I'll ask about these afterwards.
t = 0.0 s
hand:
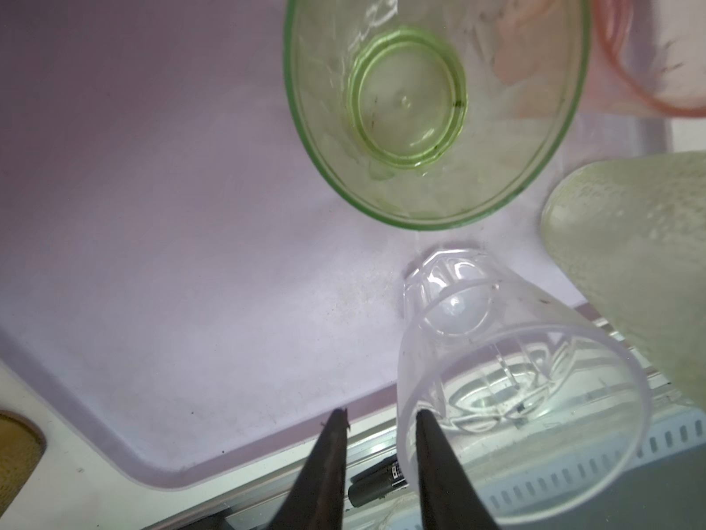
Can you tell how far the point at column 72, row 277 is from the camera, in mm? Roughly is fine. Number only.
186
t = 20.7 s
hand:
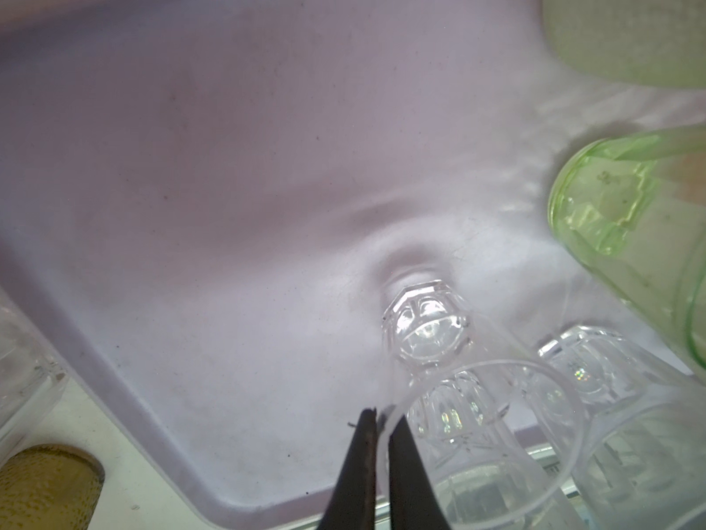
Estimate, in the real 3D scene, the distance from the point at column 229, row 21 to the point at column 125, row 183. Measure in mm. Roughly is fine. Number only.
73
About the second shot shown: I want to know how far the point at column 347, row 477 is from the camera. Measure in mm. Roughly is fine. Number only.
68
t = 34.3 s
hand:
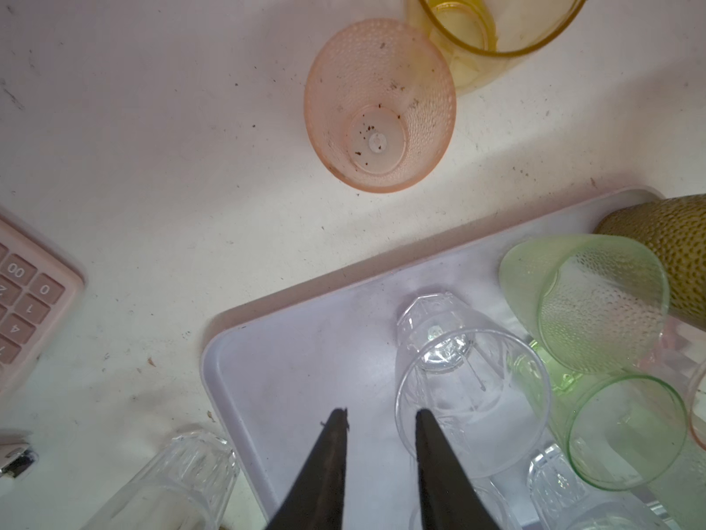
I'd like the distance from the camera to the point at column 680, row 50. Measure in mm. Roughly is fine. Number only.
189
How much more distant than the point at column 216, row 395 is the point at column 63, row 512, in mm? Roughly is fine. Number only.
41
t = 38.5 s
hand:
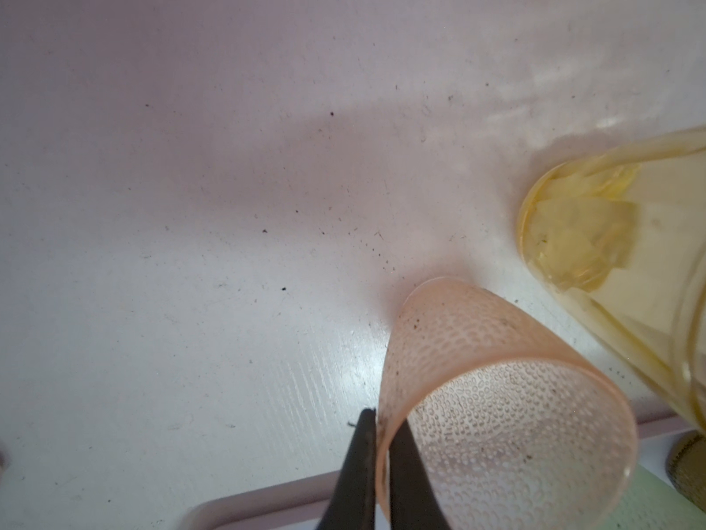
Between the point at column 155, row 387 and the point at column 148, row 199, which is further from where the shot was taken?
point at column 155, row 387
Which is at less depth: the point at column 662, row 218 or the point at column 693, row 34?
point at column 662, row 218
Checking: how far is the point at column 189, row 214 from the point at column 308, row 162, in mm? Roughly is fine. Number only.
56
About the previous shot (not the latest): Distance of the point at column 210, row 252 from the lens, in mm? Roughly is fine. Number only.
237
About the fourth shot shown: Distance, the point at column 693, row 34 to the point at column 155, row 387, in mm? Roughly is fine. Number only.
295
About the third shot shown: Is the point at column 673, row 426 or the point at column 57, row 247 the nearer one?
point at column 673, row 426
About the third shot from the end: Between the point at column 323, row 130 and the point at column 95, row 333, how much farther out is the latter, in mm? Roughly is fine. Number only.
36
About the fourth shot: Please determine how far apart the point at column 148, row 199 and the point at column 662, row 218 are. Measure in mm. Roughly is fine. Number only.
177
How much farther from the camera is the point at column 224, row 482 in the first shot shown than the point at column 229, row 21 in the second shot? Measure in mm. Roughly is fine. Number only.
139
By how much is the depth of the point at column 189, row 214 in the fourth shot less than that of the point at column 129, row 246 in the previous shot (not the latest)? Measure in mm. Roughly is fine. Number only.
103
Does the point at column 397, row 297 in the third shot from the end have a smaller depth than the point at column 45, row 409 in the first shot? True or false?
True.
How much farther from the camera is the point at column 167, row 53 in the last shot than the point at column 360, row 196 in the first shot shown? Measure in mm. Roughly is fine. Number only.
38
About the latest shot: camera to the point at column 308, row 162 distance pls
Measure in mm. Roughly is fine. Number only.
130
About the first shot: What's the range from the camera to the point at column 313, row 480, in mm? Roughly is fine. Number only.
68
